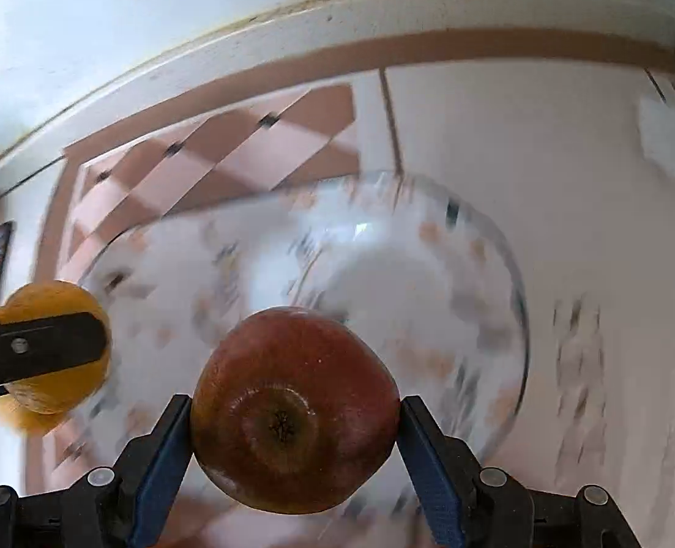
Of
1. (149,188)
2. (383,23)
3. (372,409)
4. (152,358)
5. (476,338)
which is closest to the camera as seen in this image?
(372,409)

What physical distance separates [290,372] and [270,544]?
145 millimetres

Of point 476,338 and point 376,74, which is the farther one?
point 376,74

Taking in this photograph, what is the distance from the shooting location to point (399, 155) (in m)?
0.214

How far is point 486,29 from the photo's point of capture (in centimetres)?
22.7

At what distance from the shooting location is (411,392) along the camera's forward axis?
0.166 m

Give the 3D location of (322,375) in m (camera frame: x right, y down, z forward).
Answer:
(-0.003, 0.024, 0.088)

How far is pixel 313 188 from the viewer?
0.204 metres

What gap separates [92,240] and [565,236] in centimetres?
33.5

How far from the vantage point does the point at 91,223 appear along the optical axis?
0.890 feet

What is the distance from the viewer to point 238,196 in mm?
234

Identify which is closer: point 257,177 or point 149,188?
point 257,177

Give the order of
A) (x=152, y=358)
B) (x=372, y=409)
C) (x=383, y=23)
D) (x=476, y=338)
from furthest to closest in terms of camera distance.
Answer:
1. (x=383, y=23)
2. (x=152, y=358)
3. (x=476, y=338)
4. (x=372, y=409)

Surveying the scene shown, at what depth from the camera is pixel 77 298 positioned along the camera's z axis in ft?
0.403

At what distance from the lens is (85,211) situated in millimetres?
279

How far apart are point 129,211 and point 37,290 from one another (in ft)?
0.538

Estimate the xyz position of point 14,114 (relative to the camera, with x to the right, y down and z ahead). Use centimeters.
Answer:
(-32.4, -17.8, 25.6)

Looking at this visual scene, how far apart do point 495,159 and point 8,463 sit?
480 millimetres

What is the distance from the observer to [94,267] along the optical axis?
0.217 metres

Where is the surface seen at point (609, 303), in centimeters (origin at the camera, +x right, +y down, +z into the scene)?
(14.3, 1.2, 15.9)

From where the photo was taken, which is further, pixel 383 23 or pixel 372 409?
pixel 383 23

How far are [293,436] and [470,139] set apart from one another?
0.631ft

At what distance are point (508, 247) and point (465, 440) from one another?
0.098m
